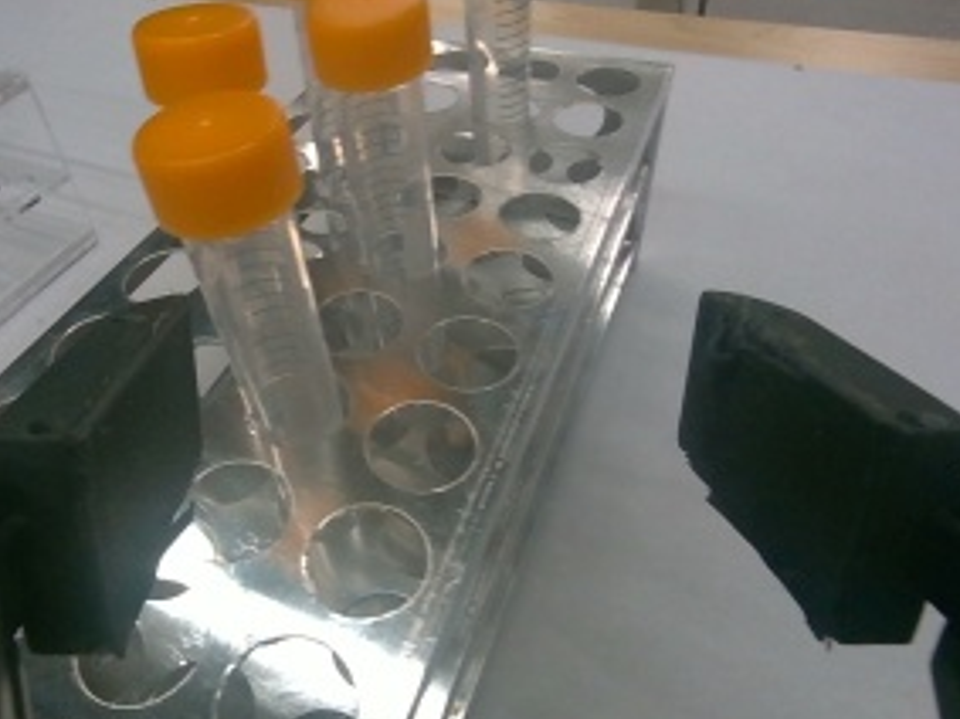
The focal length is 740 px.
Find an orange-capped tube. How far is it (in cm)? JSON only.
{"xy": [198, 39], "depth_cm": 11.5}
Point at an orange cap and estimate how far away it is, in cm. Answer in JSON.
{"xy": [218, 164], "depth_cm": 9.2}
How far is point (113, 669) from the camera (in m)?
0.105
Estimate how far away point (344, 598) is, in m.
0.109
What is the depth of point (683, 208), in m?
0.288
